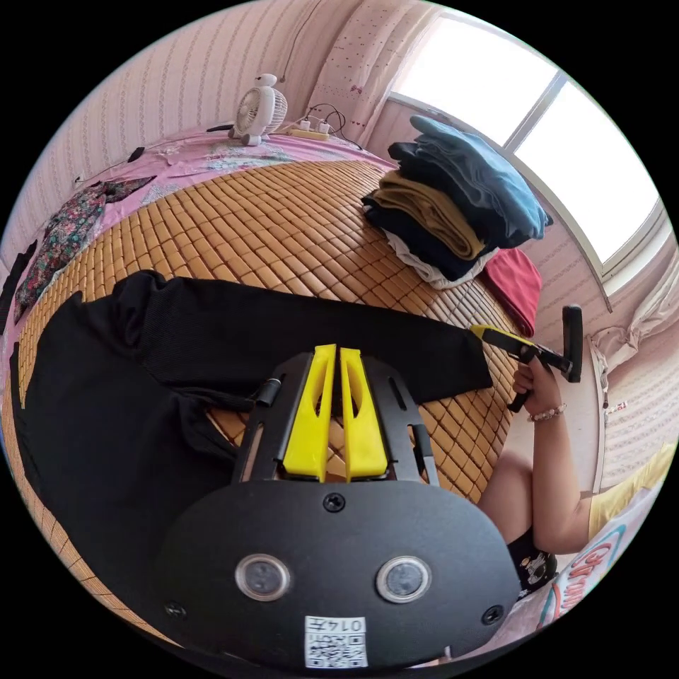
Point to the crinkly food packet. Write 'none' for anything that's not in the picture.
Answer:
none
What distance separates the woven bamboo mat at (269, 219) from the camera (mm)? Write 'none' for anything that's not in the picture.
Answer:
316
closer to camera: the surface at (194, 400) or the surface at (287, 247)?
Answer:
surface at (194, 400)
